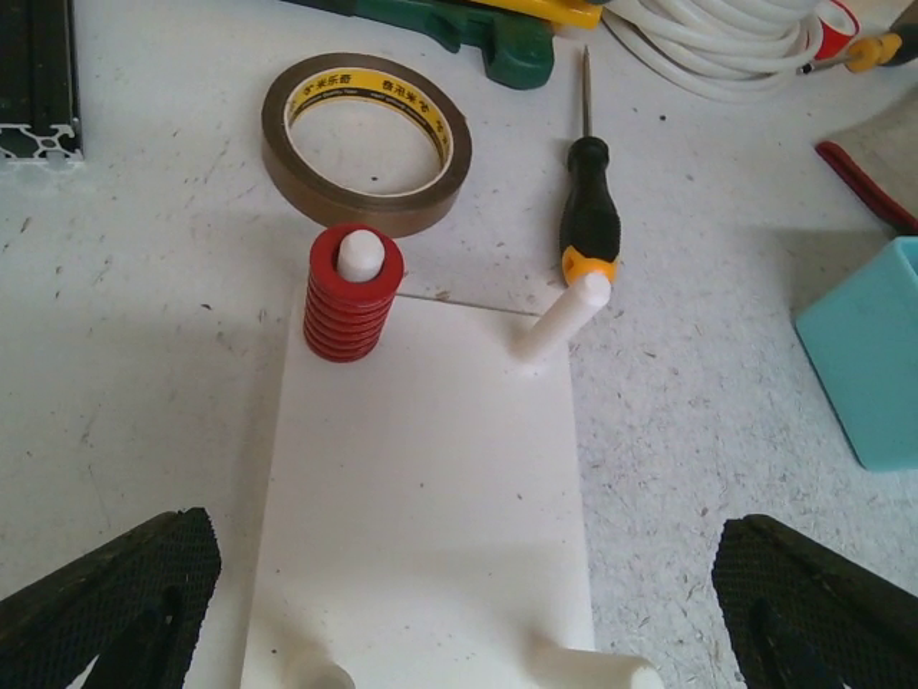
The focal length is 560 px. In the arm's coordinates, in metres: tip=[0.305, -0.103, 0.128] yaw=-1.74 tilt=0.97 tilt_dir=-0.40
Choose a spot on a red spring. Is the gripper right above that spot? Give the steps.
Red spring: at (346, 312)
Going straight down, the gripper lands at: (376, 596)
Offset right in the picture ≈ -0.023 m
Offset up in the picture ≈ 0.080 m
Picture right, in the arm's axes = (cos(yaw), sin(yaw)) = (cos(-1.74), sin(-1.74)) = (-0.168, -0.986)
Picture up, in the arm's axes = (-sin(yaw), cos(yaw)) = (0.986, -0.168)
Move = offset right × picture right + offset up × picture up = -0.023 × (-0.168, -0.986) + 0.080 × (0.986, -0.168) = (0.083, 0.009) m
Goal = tip + move = (0.305, -0.103) + (0.083, 0.009) = (0.388, -0.094) m
Distance to move = √(0.083² + 0.009²) = 0.083 m
Lined up (within 0.02 m)? 0.083 ≥ 0.02, so no
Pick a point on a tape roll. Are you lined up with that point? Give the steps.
Tape roll: at (330, 78)
Going straight down, the gripper lands at: (376, 596)
Offset right in the picture ≈ -0.042 m
Offset up in the picture ≈ 0.233 m
Picture right, in the arm's axes = (cos(yaw), sin(yaw)) = (cos(-1.74), sin(-1.74)) = (-0.168, -0.986)
Picture up, in the arm's axes = (-sin(yaw), cos(yaw)) = (0.986, -0.168)
Move = offset right × picture right + offset up × picture up = -0.042 × (-0.168, -0.986) + 0.233 × (0.986, -0.168) = (0.237, 0.002) m
Goal = tip + move = (0.305, -0.103) + (0.237, 0.002) = (0.542, -0.101) m
Distance to move = √(0.237² + 0.002²) = 0.237 m
Lined up (within 0.02 m)? 0.237 ≥ 0.02, so no
